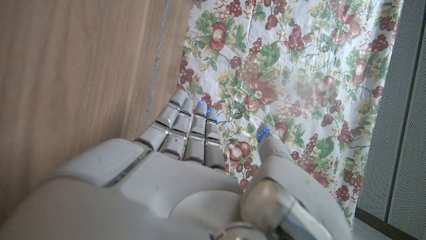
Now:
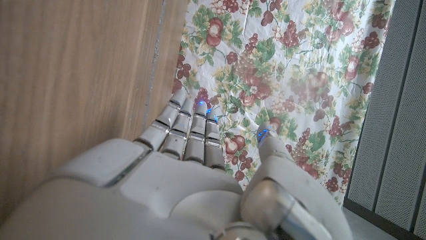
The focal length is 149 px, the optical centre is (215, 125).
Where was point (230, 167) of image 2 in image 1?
[235, 174]
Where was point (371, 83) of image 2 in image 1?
[381, 86]
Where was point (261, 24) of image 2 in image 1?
[265, 28]
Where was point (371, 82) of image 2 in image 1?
[381, 85]
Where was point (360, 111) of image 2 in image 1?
[370, 116]
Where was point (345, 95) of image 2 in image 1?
[353, 99]
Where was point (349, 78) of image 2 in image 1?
[357, 82]
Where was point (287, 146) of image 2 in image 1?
[294, 153]
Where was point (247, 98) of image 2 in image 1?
[251, 103]
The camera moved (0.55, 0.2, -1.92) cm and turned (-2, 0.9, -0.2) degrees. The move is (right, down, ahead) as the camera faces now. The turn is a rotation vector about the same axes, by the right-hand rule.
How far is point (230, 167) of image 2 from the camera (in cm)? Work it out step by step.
Same point in image 1: (235, 174)
Lens distortion: small
With the camera's turn undone = (235, 174) rotated by (2, -0.9, 0.2) degrees = (232, 168)
Parallax in x = 232 − 230 = 2 px, too small to triangulate
Depth ≈ 60.6 cm
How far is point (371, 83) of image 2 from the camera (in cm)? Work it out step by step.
Same point in image 1: (381, 86)
Lens distortion: small
With the camera's turn undone = (381, 86) rotated by (2, -0.9, 0.2) degrees = (378, 82)
Parallax in x = 378 − 371 = 7 px, too small to triangulate
Depth ≈ 60.8 cm
